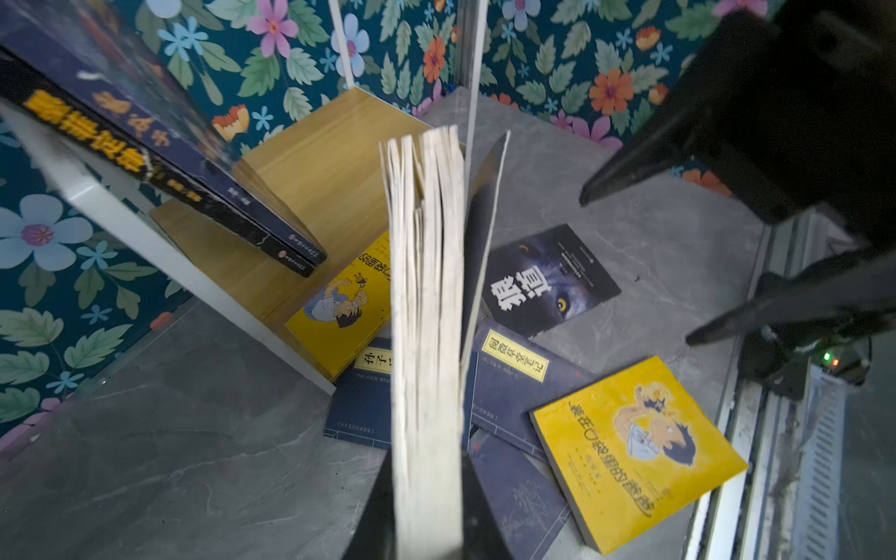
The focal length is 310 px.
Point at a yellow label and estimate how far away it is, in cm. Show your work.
Position in the image: (499, 346)
Edges: (485, 339), (545, 372)
Span in the image = sqrt((545 - 485)^2 + (372 - 339)^2) = 68 px
Physical span ≈ 9.2 cm
Distance from the camera = focal length * physical span / span in the image = 310 * 9.2 / 68 = 41.9 cm
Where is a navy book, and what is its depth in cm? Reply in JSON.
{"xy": [530, 510], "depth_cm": 36.2}
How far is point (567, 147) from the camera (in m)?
0.71
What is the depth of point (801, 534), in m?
0.35
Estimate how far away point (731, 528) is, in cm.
35.7
